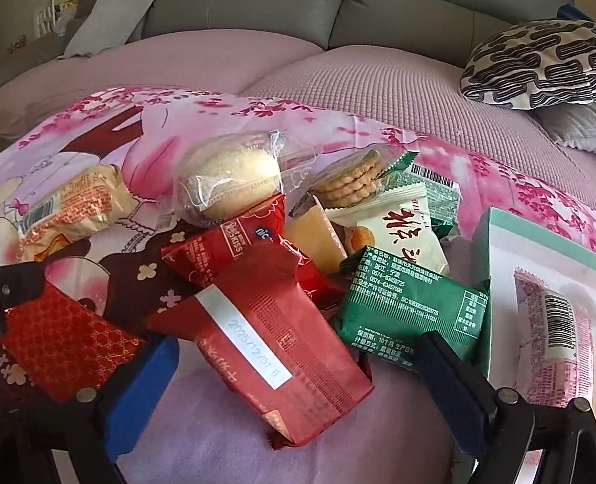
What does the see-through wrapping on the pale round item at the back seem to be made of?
It seems to be made of thin clear plastic.
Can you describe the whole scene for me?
An assortment of individually packaged snacks is spread over a pink and purple patterned cloth, with an open box at the right side. Dark gripper fingers reach in from the bottom corners. Behind the snacks is a sofa-like seat with a patterned cushion on it.
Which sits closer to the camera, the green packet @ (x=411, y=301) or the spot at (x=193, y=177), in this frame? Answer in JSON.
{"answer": "green packet @ (x=411, y=301)"}
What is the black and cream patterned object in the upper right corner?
It is a cushion.
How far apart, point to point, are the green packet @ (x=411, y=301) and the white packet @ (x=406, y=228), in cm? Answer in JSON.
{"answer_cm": 5.4}
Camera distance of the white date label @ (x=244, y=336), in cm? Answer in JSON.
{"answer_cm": 9.2}
